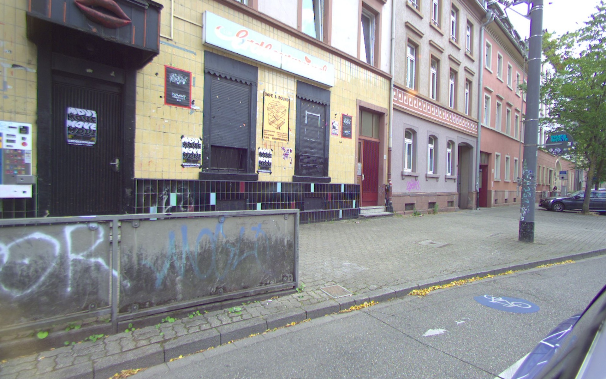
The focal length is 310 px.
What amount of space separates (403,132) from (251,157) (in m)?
7.44

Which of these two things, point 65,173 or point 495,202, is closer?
point 65,173

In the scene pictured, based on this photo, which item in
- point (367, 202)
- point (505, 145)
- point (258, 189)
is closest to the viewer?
point (258, 189)

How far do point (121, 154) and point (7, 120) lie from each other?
161 cm

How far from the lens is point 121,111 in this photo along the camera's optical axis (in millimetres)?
5842

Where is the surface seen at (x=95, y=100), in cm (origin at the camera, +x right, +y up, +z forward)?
(-362, 146, 559)

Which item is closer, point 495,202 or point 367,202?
point 367,202

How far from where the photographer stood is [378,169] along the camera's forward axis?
11.7 meters

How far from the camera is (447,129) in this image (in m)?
15.5

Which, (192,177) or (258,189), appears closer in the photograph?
(192,177)

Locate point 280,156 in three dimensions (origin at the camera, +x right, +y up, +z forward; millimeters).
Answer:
(-481, 742, 8266)

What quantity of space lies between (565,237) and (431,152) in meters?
6.72

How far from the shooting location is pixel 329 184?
9.50 meters

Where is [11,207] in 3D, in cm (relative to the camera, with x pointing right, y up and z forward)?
(-426, -31, 464)

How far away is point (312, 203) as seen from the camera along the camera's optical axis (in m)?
9.14

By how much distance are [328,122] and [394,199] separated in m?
4.54

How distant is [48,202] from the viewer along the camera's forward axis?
5009 millimetres

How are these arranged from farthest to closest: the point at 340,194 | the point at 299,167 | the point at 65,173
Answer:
the point at 340,194 > the point at 299,167 > the point at 65,173

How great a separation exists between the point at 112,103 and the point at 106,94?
0.56 feet

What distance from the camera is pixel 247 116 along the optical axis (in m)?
7.56

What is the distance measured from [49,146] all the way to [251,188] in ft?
12.6

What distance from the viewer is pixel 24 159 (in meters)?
4.40

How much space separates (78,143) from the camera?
541cm
